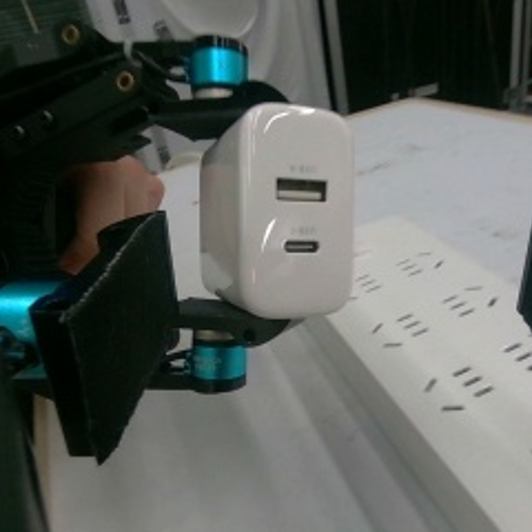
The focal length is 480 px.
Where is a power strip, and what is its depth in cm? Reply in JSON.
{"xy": [519, 462], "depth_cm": 15.1}
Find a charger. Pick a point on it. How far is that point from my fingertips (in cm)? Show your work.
Where the fingertips would meet: at (348, 293), depth ≈ 11.2 cm
Charger: at (280, 171), depth ≈ 10.4 cm
Ahead = object depth - fingertip depth = 10.4 - 11.2 = -0.8 cm
Right of the fingertips ≈ -1.5 cm
Down from the fingertips ≈ -2.7 cm
Total distance = √(ahead² + right² + down²) = √((-0.8)² + (-1.5)² + (-2.7)²) = 3.2 cm
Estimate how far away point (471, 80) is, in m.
1.39
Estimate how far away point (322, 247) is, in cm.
10.8
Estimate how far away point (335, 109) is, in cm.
190.4
